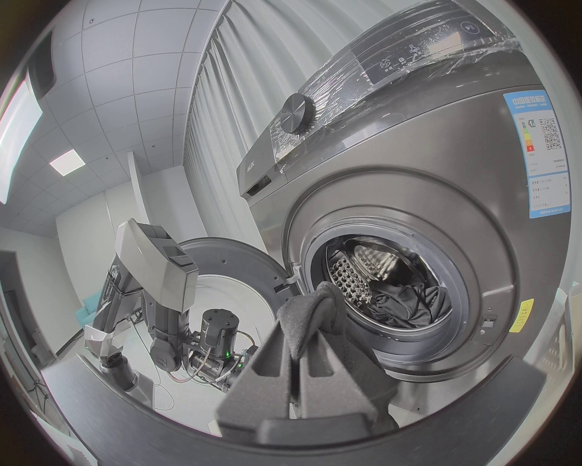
Does the point at (374, 288) lie beyond 200 mm of the camera?
yes
In three-dimensional space, how far apart are the point at (295, 274) and the point at (165, 222), in millimeters?
4325 mm
what depth is the point at (295, 274) at
In millimeters, please.
401 mm
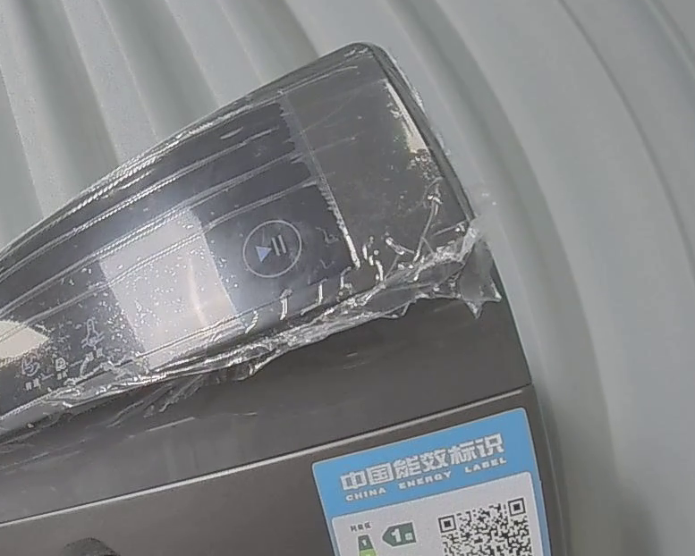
Does the point at (59, 306) lie beyond 300 mm of the camera?
no
In three-dimensional space, how far apart are the point at (443, 58) and the point at (504, 84), in millimeters?
107 mm
what depth is the point at (504, 84) at
In millimeters, please.
781 mm
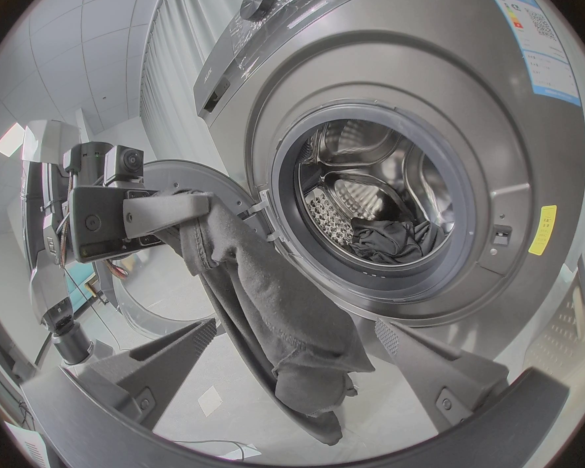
Does the point at (153, 146) lie beyond 2000 mm of the camera?
yes
In three-dimensional space, how far apart are the point at (327, 132) and the point at (301, 147), in millimeters?
269 mm
what depth is the point at (292, 234) at
In millimeters, please.
370 mm
